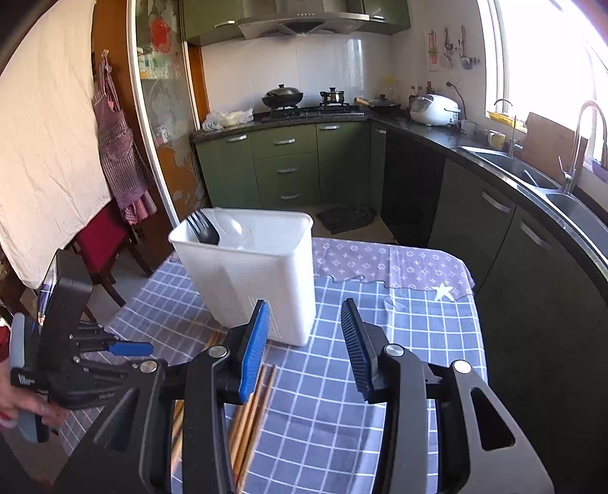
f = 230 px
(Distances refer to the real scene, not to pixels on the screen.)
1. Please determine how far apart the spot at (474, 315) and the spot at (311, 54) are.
Roughly 220.1 cm in a straight line.
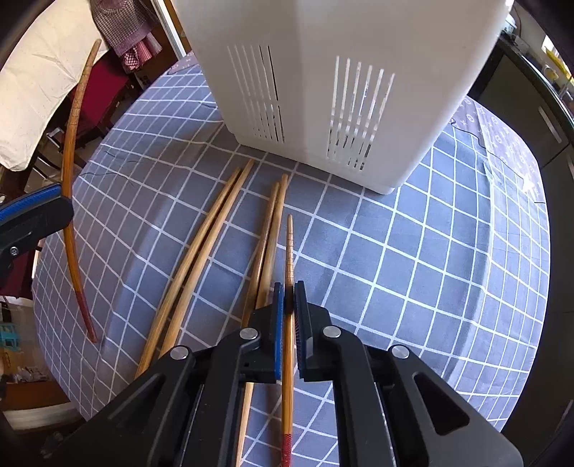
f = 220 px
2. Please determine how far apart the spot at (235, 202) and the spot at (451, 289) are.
Roughly 16.3 cm in a straight line.
